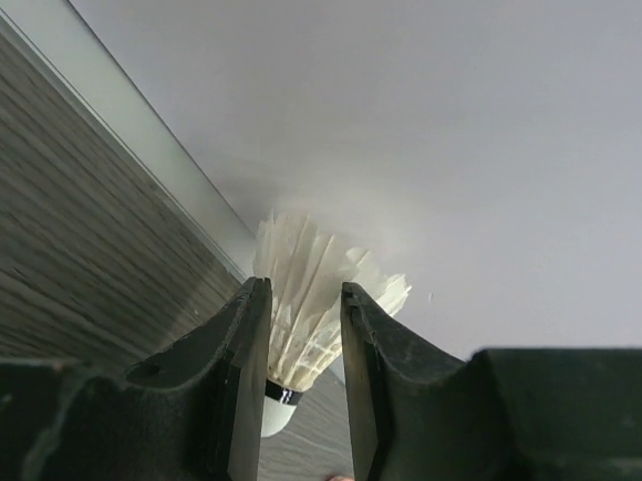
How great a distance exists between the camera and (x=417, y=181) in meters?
0.14

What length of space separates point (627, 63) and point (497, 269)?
10.4cm

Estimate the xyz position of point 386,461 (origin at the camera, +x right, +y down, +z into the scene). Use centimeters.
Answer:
(1.0, 3.4, 6.6)

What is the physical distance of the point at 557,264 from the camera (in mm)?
173

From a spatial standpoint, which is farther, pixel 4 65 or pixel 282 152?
pixel 282 152

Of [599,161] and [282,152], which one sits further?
[282,152]

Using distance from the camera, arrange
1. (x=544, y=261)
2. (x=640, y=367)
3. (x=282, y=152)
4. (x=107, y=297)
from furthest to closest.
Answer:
(x=544, y=261), (x=282, y=152), (x=107, y=297), (x=640, y=367)

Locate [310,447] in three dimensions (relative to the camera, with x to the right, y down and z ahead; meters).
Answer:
(-0.006, 0.121, 0.252)

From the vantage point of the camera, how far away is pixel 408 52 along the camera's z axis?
0.342 ft

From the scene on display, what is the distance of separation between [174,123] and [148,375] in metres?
0.09

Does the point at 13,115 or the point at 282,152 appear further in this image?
the point at 282,152

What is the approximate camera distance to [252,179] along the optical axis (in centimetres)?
16.0

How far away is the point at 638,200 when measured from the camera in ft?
0.44

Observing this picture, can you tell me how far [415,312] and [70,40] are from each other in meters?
0.20

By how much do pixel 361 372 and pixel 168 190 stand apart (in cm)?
8.8

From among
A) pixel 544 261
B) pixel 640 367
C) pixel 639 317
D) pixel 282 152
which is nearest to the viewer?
pixel 640 367

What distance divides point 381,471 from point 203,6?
11.0 centimetres

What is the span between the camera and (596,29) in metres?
0.09

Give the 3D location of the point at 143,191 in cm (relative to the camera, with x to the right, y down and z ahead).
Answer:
(-5.3, -1.5, 12.9)

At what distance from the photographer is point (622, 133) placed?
11.1 centimetres

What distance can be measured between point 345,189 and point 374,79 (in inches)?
1.98

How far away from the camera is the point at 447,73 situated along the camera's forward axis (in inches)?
4.20

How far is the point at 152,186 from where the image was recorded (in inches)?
5.22
